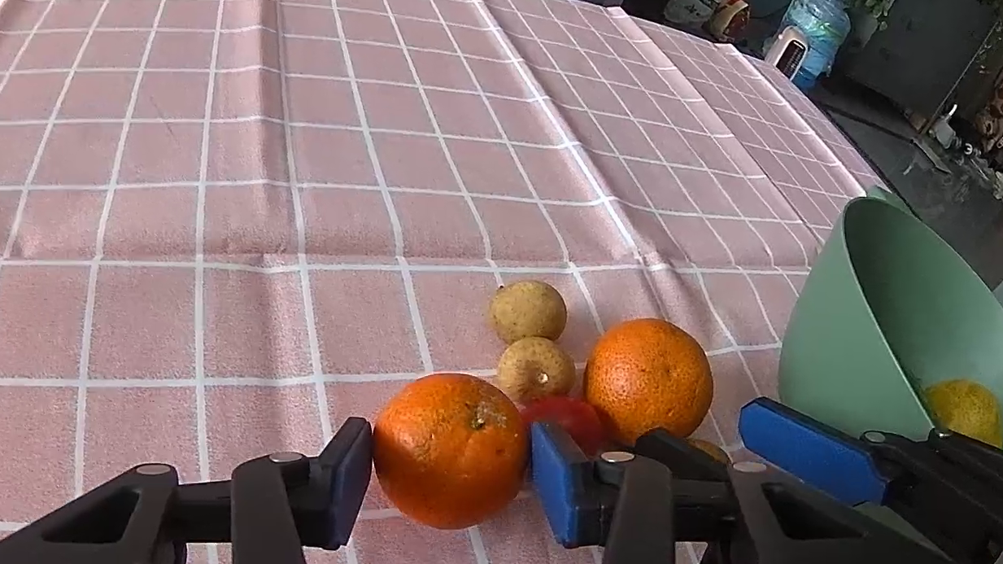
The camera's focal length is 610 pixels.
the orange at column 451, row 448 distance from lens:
5 inches
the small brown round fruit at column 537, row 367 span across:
1 inch
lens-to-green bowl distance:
11 inches
